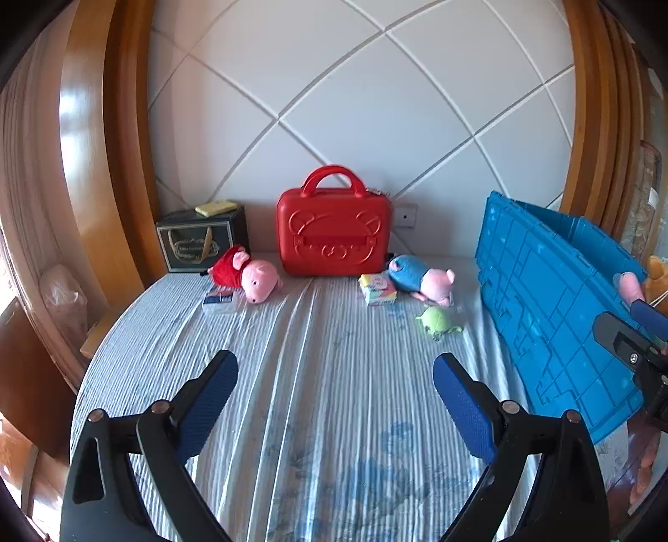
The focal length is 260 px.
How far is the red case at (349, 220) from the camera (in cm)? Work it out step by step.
Actual size ≈ 28.5 cm
Edges: (277, 220), (390, 220)
Size in the image = 390 − 277 = 113 px
Depth = focal length × actual size ÷ size in the image = 260 × 28.5 ÷ 113 = 65.6 cm
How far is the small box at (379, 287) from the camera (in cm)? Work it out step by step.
Actual size ≈ 8.1 cm
Edges: (362, 290), (394, 286)
Size in the image = √((394 − 362)² + (290 − 286)²) = 32 px
Depth = focal length × actual size ÷ size in the image = 260 × 8.1 ÷ 32 = 65.8 cm
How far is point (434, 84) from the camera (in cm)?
53.4
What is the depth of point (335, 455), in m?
0.333
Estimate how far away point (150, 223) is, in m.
0.670
